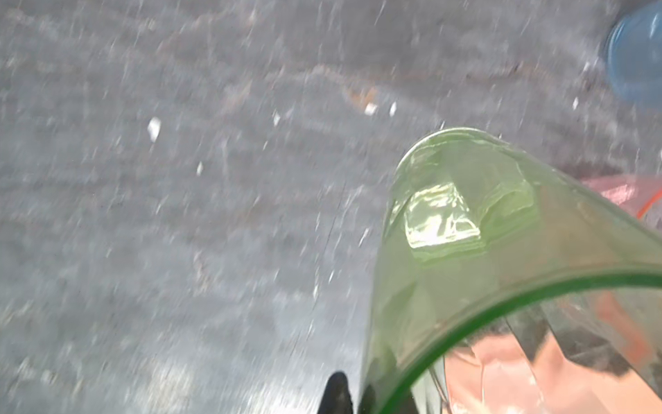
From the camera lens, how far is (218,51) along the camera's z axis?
10.91 inches

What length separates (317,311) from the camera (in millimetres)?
305

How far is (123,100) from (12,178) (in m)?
0.074

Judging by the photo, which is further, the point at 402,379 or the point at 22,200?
the point at 22,200

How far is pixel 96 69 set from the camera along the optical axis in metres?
0.276

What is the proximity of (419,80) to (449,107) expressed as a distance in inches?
1.01

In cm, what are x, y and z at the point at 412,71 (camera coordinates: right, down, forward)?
(5.2, -8.1, 28.4)

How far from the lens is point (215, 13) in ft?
0.897

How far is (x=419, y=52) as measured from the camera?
0.926ft

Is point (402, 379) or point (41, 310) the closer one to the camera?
point (402, 379)

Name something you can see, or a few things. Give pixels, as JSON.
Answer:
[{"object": "tall green glass", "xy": [533, 290]}]

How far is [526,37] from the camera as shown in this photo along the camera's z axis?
0.932ft

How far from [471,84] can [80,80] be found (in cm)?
23.6

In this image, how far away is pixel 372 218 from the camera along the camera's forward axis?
29.7 cm

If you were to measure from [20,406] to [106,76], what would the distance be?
0.186 meters

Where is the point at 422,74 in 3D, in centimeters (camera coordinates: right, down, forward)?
(5.8, -7.9, 28.5)

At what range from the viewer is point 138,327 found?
0.301m

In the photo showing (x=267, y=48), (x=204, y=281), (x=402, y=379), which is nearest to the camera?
(x=402, y=379)
